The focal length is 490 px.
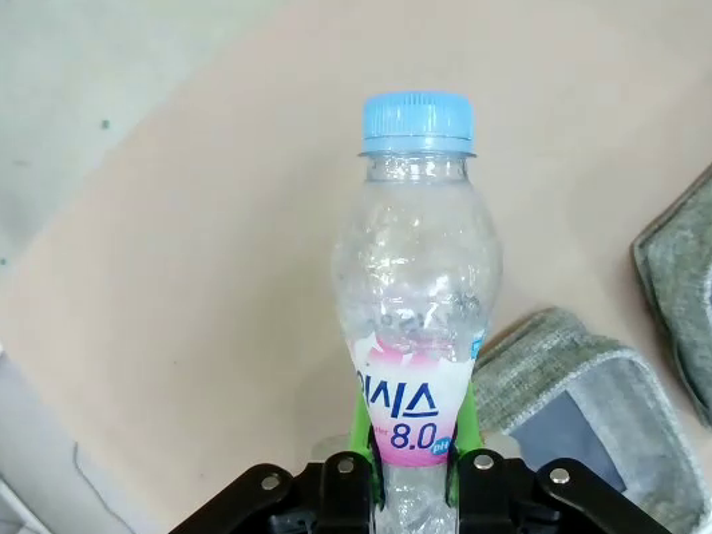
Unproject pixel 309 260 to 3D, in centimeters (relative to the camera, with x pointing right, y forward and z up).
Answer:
(-2.9, 30.8, 0.4)

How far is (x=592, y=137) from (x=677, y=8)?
143 mm

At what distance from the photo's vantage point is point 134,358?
1.048 ft

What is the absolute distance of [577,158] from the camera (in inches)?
11.71

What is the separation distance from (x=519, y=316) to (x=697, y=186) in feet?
0.575

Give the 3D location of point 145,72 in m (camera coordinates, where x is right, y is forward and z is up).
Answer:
(-0.505, 1.020, 0.462)

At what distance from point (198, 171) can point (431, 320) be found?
0.240 m

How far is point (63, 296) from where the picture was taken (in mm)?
313

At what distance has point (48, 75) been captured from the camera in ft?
3.335

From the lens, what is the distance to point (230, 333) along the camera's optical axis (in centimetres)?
31.6

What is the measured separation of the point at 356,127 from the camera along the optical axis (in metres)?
0.296

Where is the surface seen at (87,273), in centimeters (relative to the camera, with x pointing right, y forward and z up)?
(-19.2, 31.0, -0.3)

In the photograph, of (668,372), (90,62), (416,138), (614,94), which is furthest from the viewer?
(90,62)

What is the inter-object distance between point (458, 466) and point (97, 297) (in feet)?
0.969

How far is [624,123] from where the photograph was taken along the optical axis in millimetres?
293

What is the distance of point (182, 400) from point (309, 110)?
8.54 inches

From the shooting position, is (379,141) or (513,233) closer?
(379,141)

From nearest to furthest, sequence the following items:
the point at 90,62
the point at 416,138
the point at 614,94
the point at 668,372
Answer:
the point at 416,138 < the point at 614,94 < the point at 668,372 < the point at 90,62

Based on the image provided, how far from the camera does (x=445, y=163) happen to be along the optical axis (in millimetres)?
113

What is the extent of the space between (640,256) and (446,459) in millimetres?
265

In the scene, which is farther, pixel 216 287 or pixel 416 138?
pixel 216 287

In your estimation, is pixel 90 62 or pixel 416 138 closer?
pixel 416 138

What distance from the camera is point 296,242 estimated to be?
12.09 inches
